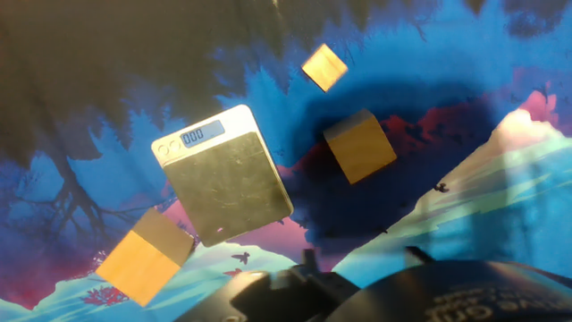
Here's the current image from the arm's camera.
The tiny tan block located at [324, 67] vs the scale located at [213, 156]: which is smaller in real life? the tiny tan block
In the image, to move the tiny tan block located at [324, 67] to the scale located at [213, 156], is the direction down or up? down
In the wrist camera image, does the scale located at [213, 156] need to be moved right or left to be at the tiny tan block located at [324, 67]? right
